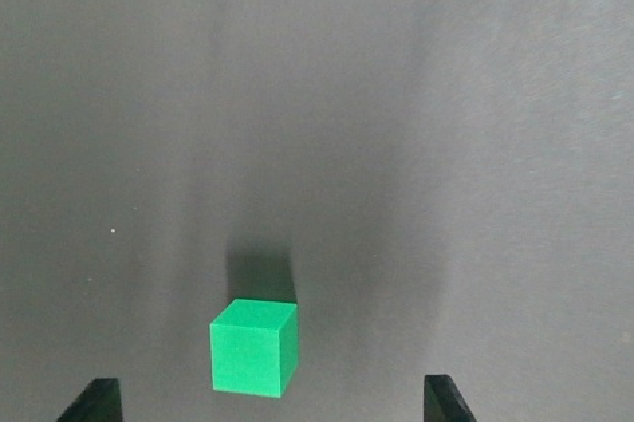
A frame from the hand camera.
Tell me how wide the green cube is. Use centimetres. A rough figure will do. 4
